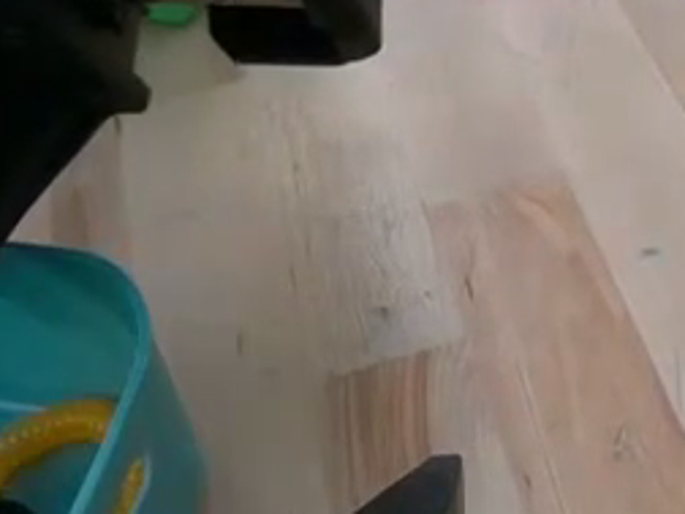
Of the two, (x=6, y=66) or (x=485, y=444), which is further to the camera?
(x=485, y=444)

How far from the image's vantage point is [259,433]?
0.226 m

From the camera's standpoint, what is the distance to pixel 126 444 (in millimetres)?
172

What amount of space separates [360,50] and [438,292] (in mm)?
78

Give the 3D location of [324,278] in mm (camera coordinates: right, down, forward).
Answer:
(-4, 6, 253)

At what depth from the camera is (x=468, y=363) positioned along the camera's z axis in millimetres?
225

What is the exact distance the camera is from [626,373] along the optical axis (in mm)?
212

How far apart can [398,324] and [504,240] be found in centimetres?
3.9

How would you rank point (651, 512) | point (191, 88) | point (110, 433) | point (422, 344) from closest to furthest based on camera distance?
point (110, 433) < point (651, 512) < point (422, 344) < point (191, 88)

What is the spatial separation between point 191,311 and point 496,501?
10.4 centimetres

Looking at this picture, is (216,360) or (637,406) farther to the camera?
(216,360)

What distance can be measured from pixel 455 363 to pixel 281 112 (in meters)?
0.115

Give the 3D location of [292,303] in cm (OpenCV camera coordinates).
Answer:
(-1.3, 1.3, 25.0)

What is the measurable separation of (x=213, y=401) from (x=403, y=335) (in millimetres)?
52

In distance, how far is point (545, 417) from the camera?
8.28 inches

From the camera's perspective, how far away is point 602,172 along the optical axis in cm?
25.5

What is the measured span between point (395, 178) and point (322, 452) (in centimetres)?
9.2

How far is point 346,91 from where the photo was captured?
30.1 cm

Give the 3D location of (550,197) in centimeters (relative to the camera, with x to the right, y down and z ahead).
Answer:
(6.1, -1.8, 25.3)

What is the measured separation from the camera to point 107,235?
0.925 ft

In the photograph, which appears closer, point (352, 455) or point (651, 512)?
point (651, 512)

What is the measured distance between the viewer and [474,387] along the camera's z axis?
8.66 inches

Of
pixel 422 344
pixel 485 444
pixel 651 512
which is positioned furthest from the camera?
pixel 422 344
